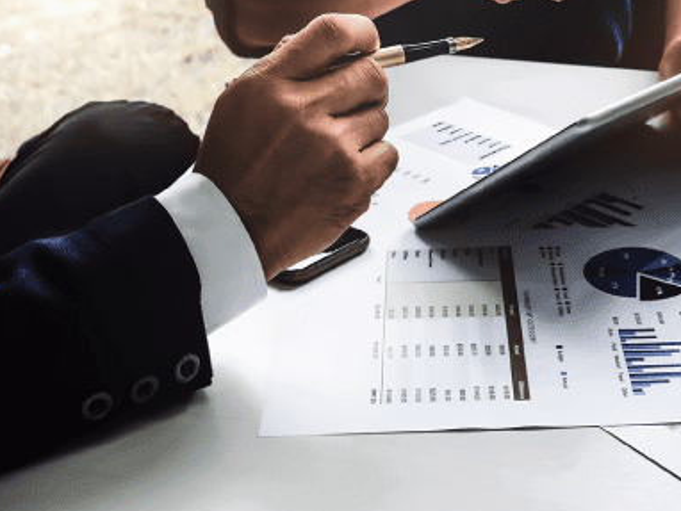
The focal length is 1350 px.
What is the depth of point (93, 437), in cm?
60.4
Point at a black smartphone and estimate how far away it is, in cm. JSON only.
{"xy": [325, 259], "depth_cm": 70.9}
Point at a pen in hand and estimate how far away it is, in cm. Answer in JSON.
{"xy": [402, 54], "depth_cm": 71.2}
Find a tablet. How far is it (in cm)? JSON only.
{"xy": [599, 127], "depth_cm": 68.1}
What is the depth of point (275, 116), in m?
0.651
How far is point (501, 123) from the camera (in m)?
0.884
